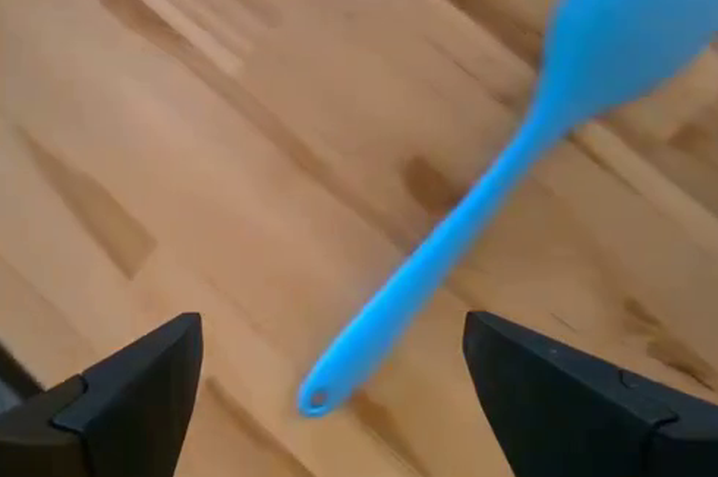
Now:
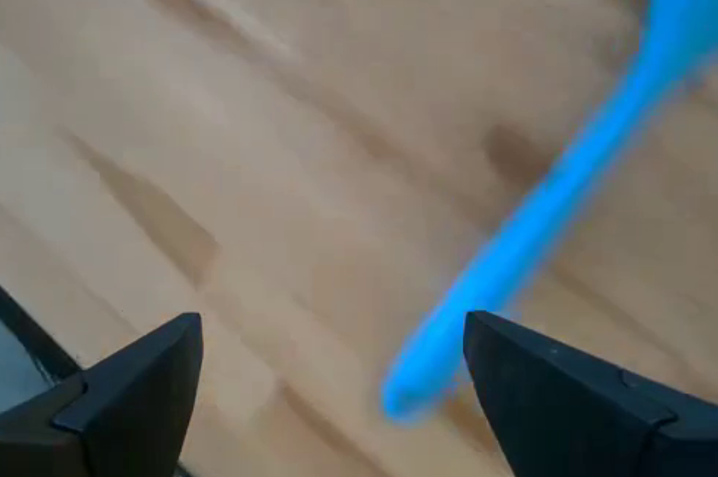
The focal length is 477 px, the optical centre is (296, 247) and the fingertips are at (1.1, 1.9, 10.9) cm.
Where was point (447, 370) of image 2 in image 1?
[362, 369]
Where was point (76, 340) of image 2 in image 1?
out of view
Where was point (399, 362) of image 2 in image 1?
[316, 359]
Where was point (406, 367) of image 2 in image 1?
[322, 365]
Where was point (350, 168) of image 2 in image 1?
[282, 180]
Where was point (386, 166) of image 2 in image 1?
[314, 180]
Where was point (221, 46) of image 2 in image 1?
[165, 52]
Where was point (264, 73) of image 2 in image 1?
[206, 82]
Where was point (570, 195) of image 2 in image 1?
[475, 226]
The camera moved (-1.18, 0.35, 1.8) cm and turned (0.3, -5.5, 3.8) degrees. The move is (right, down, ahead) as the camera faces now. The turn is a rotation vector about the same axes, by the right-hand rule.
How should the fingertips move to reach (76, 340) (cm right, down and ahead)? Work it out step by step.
Same point in image 1: out of view, so can't triangulate
Depth by eye ≈ 30.8 cm
Right of the camera = (x - centre x) * depth / focal length = (76 - 296) * 30.8 / 477 = -14.2 cm
Down from the camera = (y - centre y) * depth / focal length = (340 - 247) * 30.8 / 477 = 6.0 cm
From the fingertips = (right, down, depth) - fingertips = (-14.2, 6.0, 30.8) - (1.1, 1.9, 10.9) = (-15.3, 4.1, 19.9) cm
Would closing now pinch that exact spot? no
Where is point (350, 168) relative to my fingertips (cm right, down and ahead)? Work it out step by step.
Same point in image 1: (282, 180)
Lens distortion: small
With the camera's turn undone = (282, 180) rotated by (-0.3, 5.5, -3.8) degrees = (323, 182)
Disparity in x = 323 - 350 = -27 px
Pixels from centre = 323 - 296 = 27 px
Depth = (focal length * move right - pixels from centre * move ahead) / disparity = (477 * (-1.18) - 27 * 1.8) / (-27) = (-562.86 - 48.6) / (-27) = -611.46 / (-27) = 22.6 cm
Right of the camera = (x - centre x) * depth / focal length = (350 - 296) * 22.6 / 477 = 2.6 cm
Down from the camera = (y - centre y) * depth / focal length = (168 - 247) * 22.6 / 477 = -3.7 cm
From the fingertips = (right, down, depth) - fingertips = (2.6, -3.7, 22.6) - (1.1, 1.9, 10.9) = (1.5, -5.6, 11.7) cm
Would closing now pinch that exact spot? no
